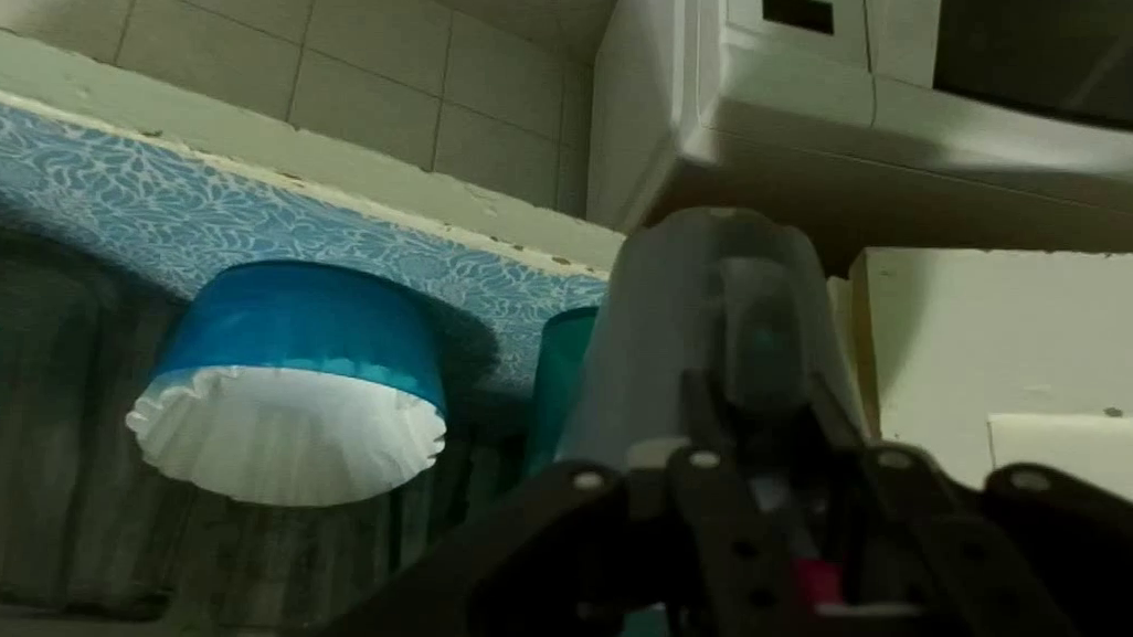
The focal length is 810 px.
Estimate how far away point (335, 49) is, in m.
0.61
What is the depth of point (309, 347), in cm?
29.7
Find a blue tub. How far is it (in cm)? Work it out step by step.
Pixel: (303, 316)
Opposite edges: (157, 365), (446, 405)
Size in pixels = sqrt((446 - 157)**2 + (405 - 365)**2) = 292 px
True size ~ 10.7 cm
Depth = focal length * true size / size in pixels = 810 * 10.7 / 292 = 29.7 cm
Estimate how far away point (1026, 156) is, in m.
0.41
